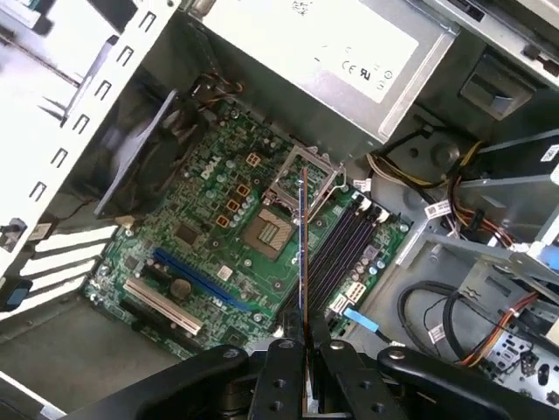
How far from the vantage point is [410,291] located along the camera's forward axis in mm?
360

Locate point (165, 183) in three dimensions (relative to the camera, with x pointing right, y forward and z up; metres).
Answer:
(-0.095, 0.285, 0.025)

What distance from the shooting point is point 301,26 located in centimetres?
20.1

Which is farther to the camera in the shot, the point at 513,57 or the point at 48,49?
the point at 48,49

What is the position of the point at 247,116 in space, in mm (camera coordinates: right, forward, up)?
(-32, 346, 97)

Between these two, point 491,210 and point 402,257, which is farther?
point 402,257

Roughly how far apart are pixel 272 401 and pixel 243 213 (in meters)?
0.266

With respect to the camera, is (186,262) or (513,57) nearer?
(513,57)

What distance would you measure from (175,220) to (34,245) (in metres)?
0.134

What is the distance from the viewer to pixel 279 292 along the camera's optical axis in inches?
13.84

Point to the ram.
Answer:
(300, 255)

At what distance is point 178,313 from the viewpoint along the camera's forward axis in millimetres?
337

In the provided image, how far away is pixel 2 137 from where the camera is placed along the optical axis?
0.357 metres

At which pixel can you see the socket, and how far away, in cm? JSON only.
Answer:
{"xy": [268, 233], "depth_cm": 34.8}

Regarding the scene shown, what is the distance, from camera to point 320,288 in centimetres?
34.6

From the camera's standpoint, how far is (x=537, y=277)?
23.1cm

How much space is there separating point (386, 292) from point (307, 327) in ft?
0.799

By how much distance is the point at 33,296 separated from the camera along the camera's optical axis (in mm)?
273

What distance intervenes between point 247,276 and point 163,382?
0.260m
